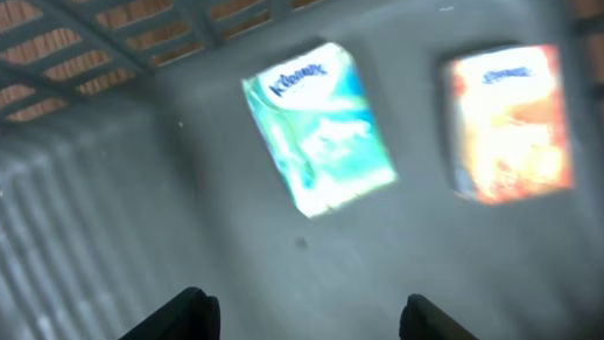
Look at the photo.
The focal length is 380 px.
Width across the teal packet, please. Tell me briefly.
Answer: Around 5 cm, I'd say.
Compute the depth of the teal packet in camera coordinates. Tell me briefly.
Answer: Somewhere near 18 cm.
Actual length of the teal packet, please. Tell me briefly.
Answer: I make the teal packet about 7 cm.
